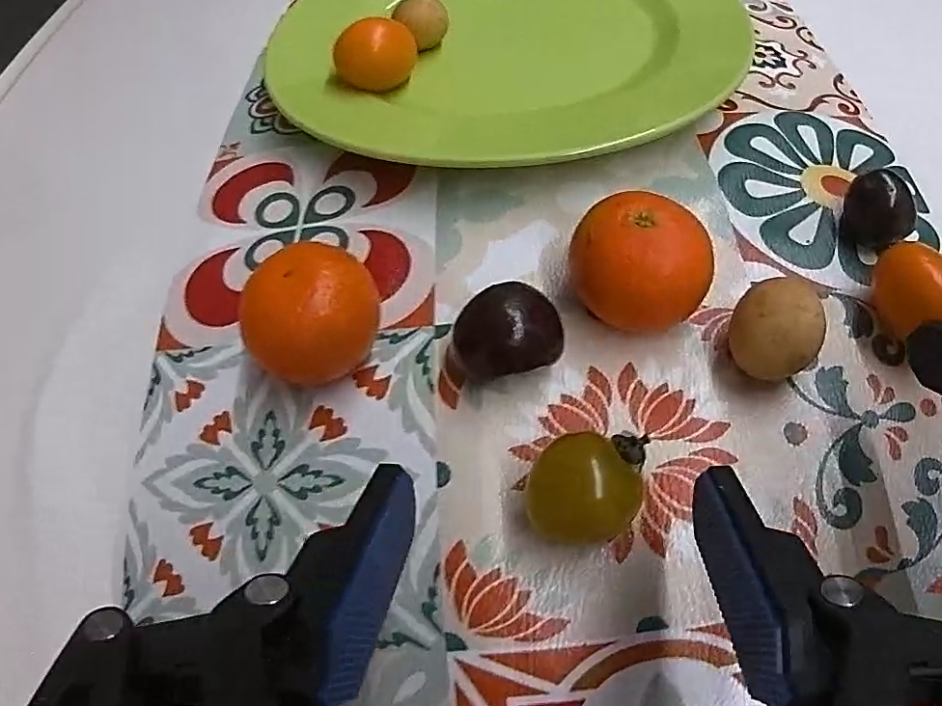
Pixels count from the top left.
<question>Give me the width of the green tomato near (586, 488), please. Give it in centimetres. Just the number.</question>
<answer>2.7</answer>
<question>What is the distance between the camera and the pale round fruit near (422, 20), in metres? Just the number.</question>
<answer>0.226</answer>
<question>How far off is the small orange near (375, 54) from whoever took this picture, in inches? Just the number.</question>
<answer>8.0</answer>
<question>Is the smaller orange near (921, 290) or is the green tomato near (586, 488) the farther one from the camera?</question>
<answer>smaller orange</answer>
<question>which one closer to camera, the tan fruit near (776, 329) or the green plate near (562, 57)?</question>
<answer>tan fruit</answer>
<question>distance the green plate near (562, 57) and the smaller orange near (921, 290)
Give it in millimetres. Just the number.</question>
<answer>172</answer>
